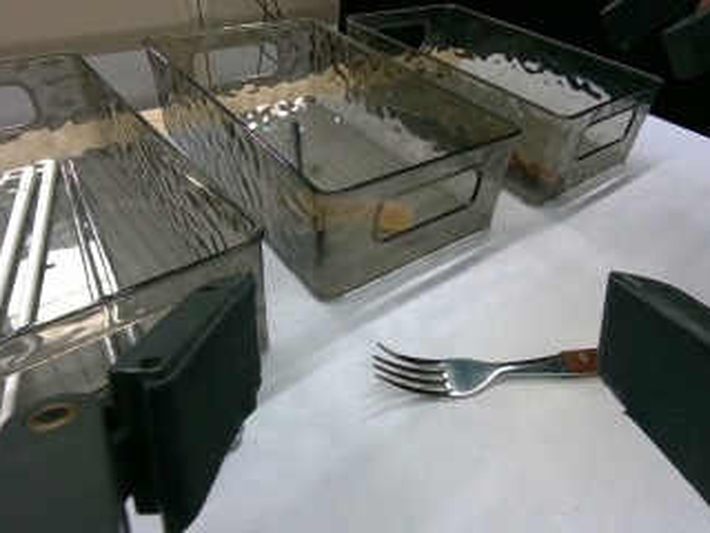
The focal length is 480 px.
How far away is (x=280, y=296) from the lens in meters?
0.29

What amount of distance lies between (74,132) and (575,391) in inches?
15.53

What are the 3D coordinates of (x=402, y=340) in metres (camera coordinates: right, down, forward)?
(0.027, 0.041, 0.266)

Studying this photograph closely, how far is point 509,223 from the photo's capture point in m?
0.36

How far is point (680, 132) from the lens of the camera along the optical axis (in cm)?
50.1

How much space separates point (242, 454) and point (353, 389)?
59mm

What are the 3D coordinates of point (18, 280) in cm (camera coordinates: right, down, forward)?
(-18.7, 0.8, 28.2)

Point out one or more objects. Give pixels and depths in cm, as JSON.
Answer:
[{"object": "fork", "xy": [455, 371], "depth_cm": 25.0}]

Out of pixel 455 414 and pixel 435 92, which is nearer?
pixel 455 414

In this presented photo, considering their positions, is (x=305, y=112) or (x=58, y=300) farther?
(x=305, y=112)

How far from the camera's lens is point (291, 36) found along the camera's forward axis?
452 mm

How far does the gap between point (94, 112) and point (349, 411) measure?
0.30 m

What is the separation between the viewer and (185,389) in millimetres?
69

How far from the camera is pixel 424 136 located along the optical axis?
0.38 m

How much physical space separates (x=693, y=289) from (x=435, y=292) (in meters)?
0.18

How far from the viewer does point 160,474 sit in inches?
2.67

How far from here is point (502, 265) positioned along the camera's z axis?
318 mm

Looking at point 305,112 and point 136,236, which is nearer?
point 136,236
